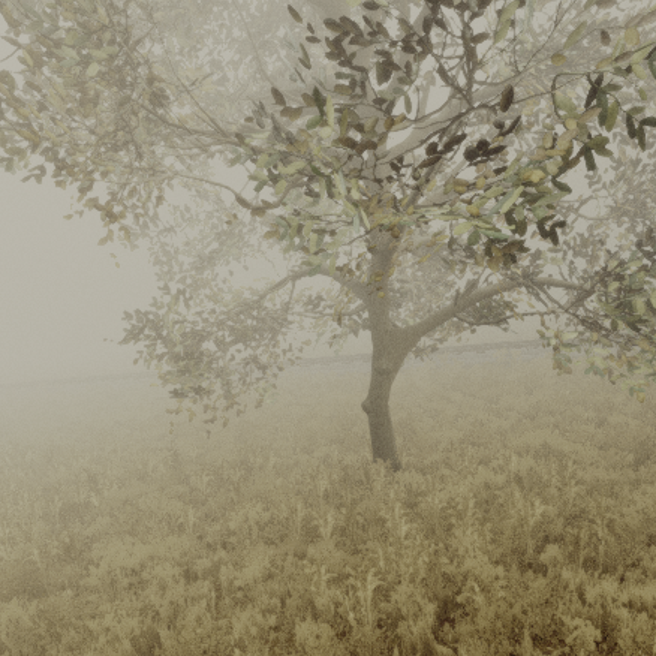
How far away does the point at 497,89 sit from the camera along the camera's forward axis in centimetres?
882

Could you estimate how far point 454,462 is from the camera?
26.7 ft

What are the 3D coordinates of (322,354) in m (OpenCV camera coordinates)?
(-0.33, 1.92, 32.62)

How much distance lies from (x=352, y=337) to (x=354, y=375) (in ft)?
89.3

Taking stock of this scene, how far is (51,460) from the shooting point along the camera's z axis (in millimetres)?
11905

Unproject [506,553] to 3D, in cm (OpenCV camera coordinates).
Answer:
(214, 270, 546)

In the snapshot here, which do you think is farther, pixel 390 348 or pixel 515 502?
pixel 390 348

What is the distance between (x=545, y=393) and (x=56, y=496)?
39.2 feet

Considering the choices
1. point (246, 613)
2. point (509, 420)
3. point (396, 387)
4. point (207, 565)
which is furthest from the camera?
point (396, 387)

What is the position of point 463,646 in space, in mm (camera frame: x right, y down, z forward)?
(1228, 2884, 4077)

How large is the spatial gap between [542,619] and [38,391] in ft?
101

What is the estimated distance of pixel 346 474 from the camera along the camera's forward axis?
8.42 m

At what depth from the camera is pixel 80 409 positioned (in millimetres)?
20812

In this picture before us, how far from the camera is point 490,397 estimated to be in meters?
14.0

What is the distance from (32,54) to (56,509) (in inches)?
279

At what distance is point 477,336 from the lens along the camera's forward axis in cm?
3176

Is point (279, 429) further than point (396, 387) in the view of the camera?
No

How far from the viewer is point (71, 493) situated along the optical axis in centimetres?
879

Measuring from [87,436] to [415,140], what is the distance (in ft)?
41.8

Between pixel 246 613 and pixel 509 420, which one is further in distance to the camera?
pixel 509 420

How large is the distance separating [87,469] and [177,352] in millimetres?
3102

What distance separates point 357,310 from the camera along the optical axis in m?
9.97

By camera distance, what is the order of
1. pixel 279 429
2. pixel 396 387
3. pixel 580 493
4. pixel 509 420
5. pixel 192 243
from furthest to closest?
pixel 396 387 > pixel 192 243 > pixel 279 429 > pixel 509 420 > pixel 580 493
